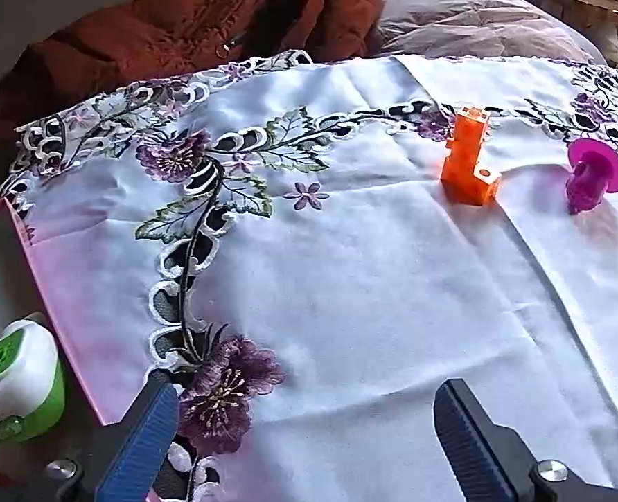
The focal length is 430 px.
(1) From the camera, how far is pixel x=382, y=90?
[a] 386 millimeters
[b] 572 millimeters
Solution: [a] 386 millimeters
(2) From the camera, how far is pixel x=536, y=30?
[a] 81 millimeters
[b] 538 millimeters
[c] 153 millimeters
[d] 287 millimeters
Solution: [b] 538 millimeters
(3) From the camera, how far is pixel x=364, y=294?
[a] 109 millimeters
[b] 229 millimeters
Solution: [b] 229 millimeters
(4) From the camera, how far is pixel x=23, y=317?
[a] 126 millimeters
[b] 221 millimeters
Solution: [b] 221 millimeters
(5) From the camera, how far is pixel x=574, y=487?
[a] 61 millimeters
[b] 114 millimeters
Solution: [a] 61 millimeters
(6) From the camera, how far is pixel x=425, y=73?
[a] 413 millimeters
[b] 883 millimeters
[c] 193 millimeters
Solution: [a] 413 millimeters
